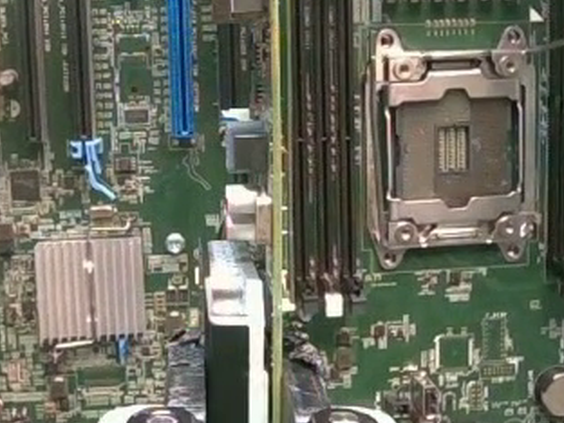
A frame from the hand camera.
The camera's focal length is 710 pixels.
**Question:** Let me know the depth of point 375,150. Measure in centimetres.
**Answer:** 30.3

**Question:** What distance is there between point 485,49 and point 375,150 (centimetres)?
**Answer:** 6.4

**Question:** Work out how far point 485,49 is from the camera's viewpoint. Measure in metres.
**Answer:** 0.307

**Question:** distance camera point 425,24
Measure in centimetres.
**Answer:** 30.2

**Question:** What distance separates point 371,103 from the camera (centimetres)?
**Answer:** 29.8

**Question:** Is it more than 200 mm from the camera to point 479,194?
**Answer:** yes

